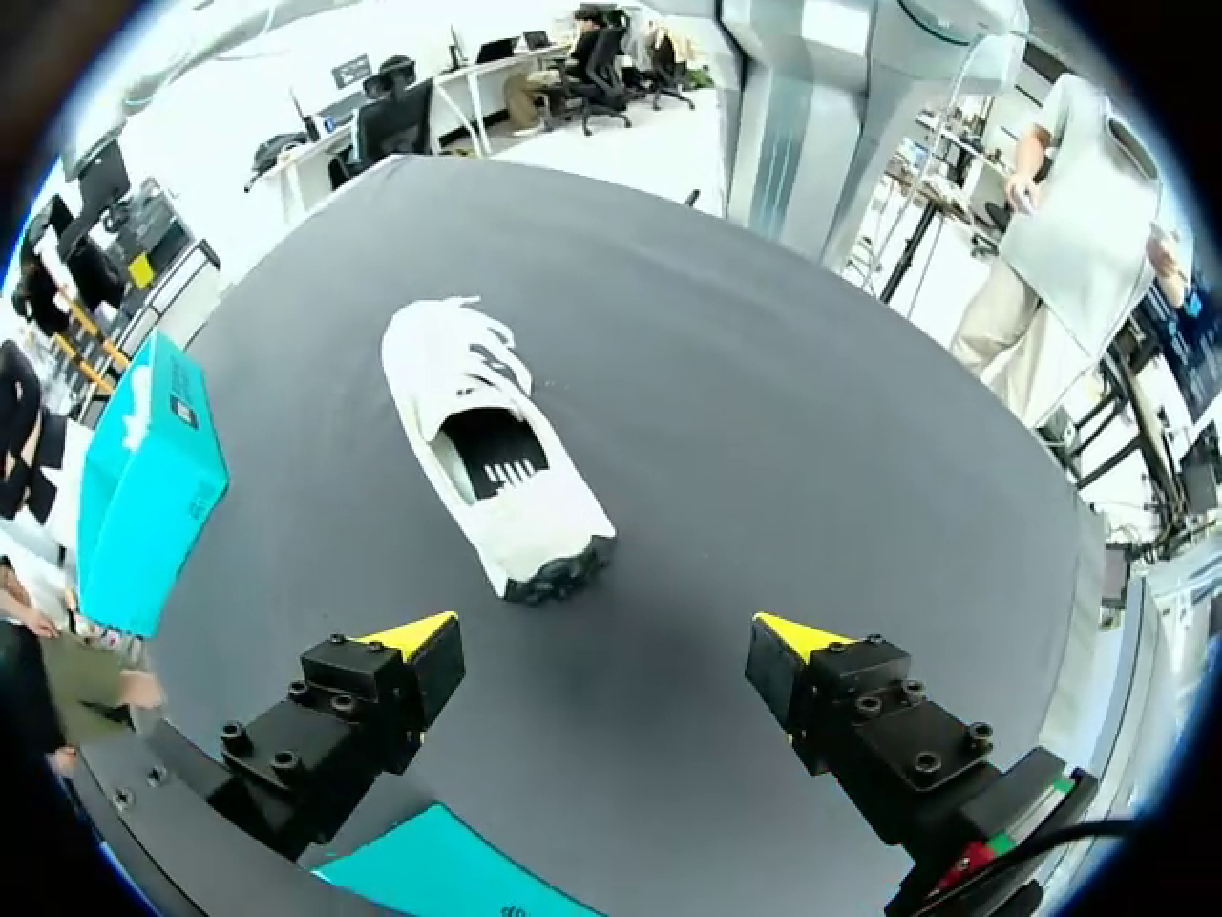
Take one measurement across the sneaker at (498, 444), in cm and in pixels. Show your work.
Real span ~ 7.5 cm
Endpoints: (430, 480), (547, 419)
Span in pixels = sqrt((547 - 430)**2 + (480 - 419)**2) = 132 px
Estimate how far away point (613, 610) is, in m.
0.259
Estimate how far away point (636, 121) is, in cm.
240.6
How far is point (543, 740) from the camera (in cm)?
22.1
